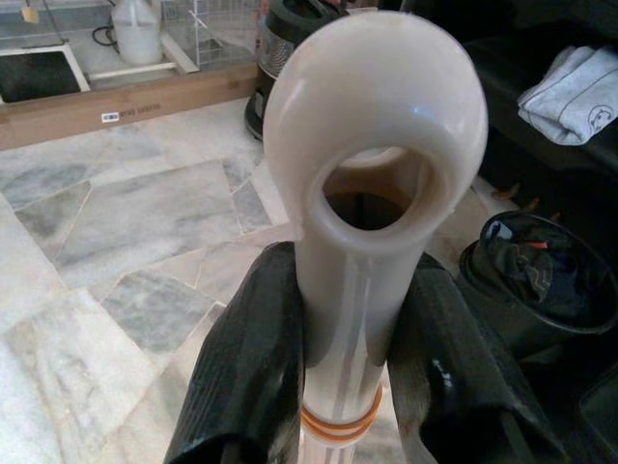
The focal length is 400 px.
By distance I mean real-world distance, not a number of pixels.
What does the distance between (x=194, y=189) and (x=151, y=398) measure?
1.819ft

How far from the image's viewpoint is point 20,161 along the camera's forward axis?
107.0 cm

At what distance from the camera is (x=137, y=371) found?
0.797 m

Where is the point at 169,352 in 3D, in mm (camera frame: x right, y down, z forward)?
(-301, 257, 828)

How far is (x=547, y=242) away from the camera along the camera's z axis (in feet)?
2.802

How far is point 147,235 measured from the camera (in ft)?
3.251

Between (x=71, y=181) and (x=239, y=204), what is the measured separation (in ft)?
1.478

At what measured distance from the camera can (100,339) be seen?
823 mm

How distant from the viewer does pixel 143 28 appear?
130.9cm

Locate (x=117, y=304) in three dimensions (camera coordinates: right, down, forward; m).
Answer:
(-0.433, 0.164, 0.874)

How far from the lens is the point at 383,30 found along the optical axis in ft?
0.229

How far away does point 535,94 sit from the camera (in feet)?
2.602

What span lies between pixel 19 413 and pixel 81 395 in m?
0.100

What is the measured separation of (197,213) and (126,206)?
182mm

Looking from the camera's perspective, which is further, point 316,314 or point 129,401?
point 129,401

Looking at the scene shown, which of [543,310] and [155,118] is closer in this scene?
[543,310]

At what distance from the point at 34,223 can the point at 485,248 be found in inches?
41.33

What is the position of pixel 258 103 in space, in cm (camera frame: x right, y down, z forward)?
(-16.5, -38.6, 120.5)

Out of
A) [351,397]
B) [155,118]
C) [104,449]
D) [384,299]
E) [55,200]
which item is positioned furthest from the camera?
[155,118]

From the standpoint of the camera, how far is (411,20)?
0.240 feet

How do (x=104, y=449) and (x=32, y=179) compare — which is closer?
(x=104, y=449)

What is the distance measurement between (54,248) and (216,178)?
1.451ft

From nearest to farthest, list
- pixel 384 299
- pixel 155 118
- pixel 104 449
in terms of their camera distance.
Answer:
pixel 384 299 → pixel 104 449 → pixel 155 118
